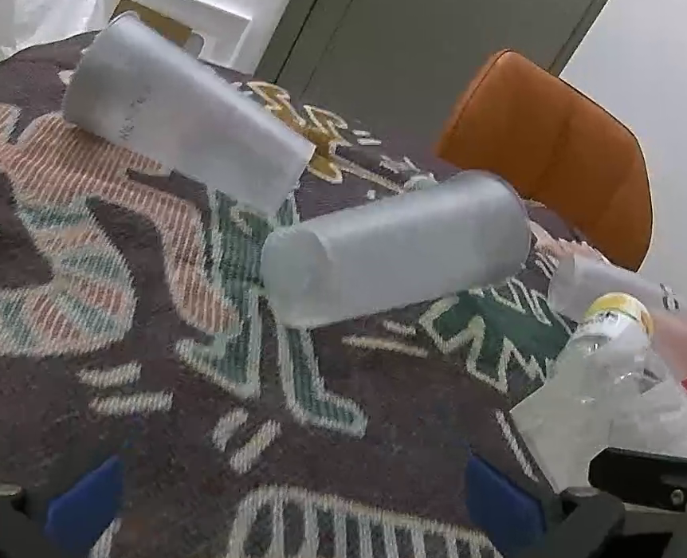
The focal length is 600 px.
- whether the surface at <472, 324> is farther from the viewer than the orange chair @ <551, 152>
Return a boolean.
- False
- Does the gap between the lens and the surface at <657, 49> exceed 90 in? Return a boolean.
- False
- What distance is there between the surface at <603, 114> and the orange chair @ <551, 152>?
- About 144 mm
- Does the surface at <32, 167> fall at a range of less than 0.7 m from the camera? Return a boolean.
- True
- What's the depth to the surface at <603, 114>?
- About 980 mm
